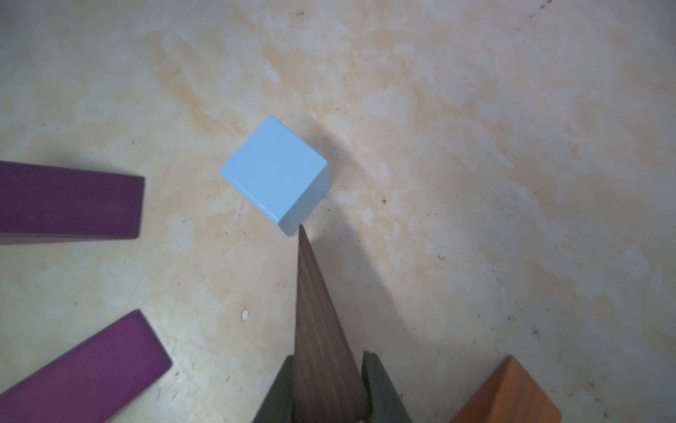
To point the jaws dead-on at the light-blue cube at pixel <275, 169>, how much should they move horizontally and vertically in the end effector's frame? A rough figure will do. Reply in plain English.
2 cm left and 6 cm up in the end effector's frame.
